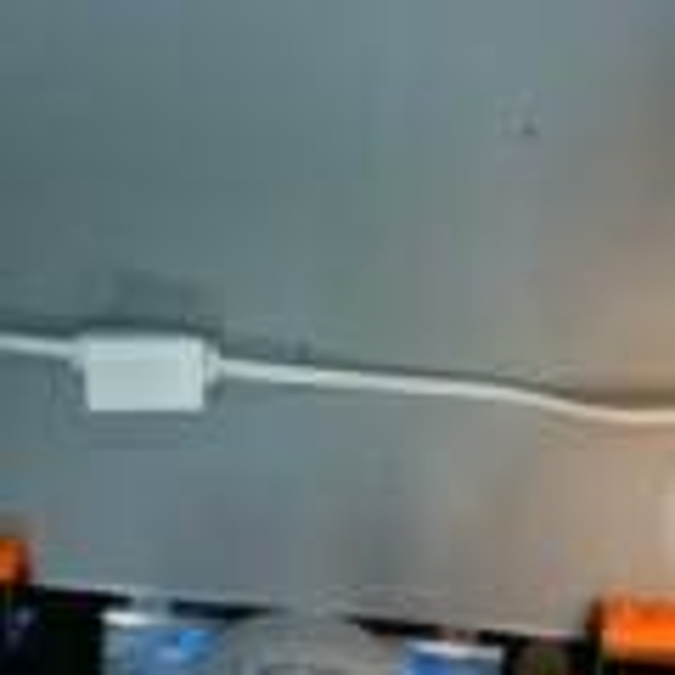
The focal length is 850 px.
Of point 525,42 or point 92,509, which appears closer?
point 525,42

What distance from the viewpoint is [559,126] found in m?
0.32

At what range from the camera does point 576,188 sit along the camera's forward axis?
1.084 feet

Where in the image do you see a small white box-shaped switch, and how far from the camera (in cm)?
(143,374), 33.2 cm

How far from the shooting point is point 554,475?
37.5cm

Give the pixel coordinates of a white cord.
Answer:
[424,385]

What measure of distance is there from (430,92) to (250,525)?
20.1 cm

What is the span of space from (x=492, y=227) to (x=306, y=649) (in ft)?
0.94

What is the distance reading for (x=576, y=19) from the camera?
311 millimetres

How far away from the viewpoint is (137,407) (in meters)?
0.36

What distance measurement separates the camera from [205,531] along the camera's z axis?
384 mm

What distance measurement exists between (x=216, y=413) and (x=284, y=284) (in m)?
0.07

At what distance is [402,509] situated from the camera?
38.1cm

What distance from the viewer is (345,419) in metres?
0.36

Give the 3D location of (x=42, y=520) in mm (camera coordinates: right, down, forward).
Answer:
(-143, 69, 383)

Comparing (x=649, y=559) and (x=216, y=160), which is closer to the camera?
(x=216, y=160)

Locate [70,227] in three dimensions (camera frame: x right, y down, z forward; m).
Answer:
(-0.115, -0.055, 0.337)

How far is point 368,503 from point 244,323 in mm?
99

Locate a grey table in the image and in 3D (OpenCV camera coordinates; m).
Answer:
[368, 154], at (0.002, -0.082, 0.327)
